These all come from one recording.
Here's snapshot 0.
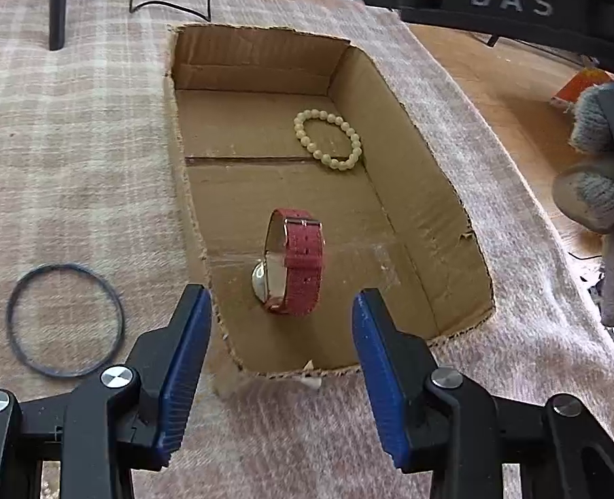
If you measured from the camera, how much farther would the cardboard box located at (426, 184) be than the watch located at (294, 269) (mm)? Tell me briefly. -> About 85 millimeters.
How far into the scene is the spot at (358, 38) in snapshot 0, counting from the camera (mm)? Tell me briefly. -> About 484 millimeters from the camera.
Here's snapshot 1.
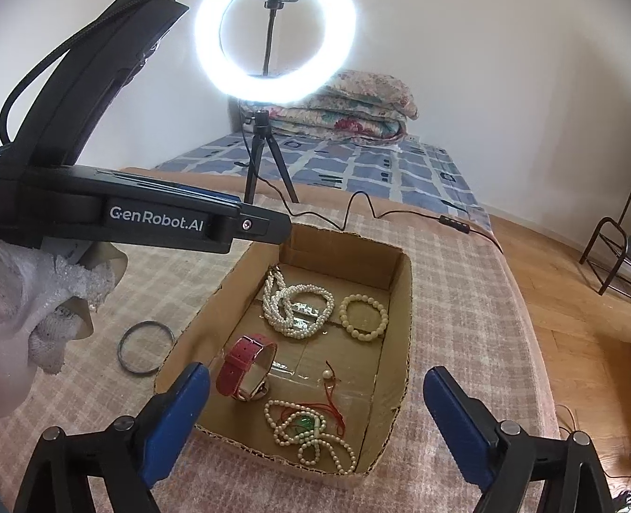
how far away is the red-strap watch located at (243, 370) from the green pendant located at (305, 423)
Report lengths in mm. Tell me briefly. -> It's about 71 millimeters.
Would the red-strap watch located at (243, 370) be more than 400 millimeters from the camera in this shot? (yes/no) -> No.
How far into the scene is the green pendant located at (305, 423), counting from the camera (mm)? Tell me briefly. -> Roughly 207 millimeters.
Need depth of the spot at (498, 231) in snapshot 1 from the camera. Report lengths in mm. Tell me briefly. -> It's about 1380 millimeters away.
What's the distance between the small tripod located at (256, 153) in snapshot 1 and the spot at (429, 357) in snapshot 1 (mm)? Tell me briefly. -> approx 405 millimeters
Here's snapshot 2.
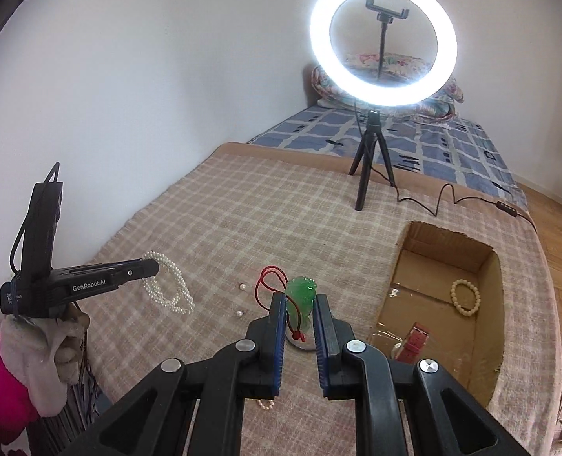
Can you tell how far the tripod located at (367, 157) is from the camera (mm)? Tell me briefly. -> Around 446 millimeters.
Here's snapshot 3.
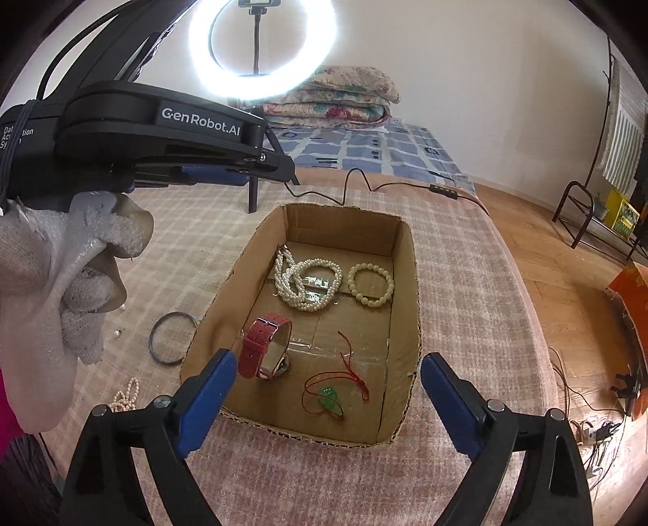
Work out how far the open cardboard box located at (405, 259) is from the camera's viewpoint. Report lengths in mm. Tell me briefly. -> Estimated at 271 millimeters.
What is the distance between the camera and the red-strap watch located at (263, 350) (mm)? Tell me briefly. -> About 177 millimeters from the camera.
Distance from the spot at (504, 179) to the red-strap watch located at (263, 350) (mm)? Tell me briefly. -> Close to 1934 millimeters.
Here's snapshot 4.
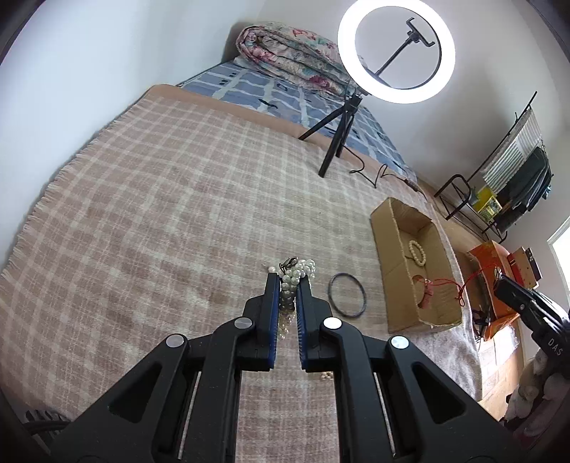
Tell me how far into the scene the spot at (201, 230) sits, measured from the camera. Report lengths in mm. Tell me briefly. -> Close to 270 millimeters.
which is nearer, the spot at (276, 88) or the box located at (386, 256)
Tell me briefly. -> The box located at (386, 256).
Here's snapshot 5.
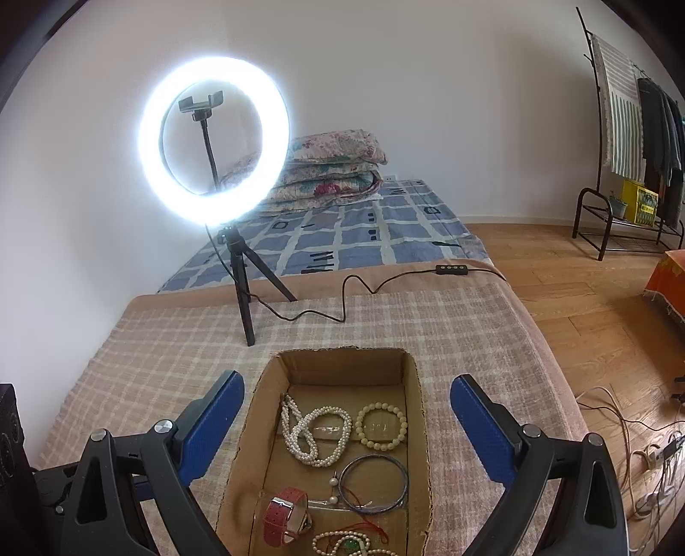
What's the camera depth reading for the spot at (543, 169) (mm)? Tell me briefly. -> Roughly 1230 millimeters.
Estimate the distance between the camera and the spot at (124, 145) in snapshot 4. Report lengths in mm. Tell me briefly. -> Roughly 290 millimeters from the viewpoint.
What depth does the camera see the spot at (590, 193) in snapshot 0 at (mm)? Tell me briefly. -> Approximately 117 millimeters.
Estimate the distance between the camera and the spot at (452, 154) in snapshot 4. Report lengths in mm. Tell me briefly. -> Roughly 1663 millimeters from the viewpoint.
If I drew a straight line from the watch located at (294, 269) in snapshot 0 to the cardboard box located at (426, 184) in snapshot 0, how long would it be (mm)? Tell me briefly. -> I'd say 138 millimeters.
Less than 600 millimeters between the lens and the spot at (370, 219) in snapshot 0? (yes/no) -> Yes.
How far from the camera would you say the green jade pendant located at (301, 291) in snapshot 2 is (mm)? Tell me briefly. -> That's 128 millimeters.
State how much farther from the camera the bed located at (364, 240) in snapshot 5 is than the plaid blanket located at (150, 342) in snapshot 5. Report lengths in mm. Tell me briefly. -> Roughly 293 millimeters.
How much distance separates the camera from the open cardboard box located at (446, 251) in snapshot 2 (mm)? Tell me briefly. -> It's 324 millimeters away.
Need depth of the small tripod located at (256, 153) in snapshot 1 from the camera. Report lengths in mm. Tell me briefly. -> Looks like 464 millimeters.
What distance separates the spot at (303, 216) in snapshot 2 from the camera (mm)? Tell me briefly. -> Depth: 471 millimeters.
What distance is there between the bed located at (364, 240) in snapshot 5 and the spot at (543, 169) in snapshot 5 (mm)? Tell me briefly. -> I'd say 1518 millimeters.
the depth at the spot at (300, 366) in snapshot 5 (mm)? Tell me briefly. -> Its depth is about 323 millimeters.
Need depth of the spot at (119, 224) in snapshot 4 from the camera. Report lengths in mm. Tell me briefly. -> Looks like 219 millimeters.
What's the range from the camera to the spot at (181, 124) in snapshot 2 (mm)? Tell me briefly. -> I'd estimate 592 millimeters.
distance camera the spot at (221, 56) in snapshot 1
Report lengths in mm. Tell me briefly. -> It's 384 millimeters away.
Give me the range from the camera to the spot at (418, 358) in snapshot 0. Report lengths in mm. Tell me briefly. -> I'd estimate 89 millimeters.
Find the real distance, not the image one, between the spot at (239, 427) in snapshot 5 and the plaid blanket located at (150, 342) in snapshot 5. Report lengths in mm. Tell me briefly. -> Looks like 342 millimeters.
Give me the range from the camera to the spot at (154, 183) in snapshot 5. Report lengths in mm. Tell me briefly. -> About 319 millimeters from the camera.
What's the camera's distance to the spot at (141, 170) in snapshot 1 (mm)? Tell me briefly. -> Roughly 677 millimeters.
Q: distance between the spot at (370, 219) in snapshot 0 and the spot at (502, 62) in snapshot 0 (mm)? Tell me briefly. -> approx 1632 millimeters
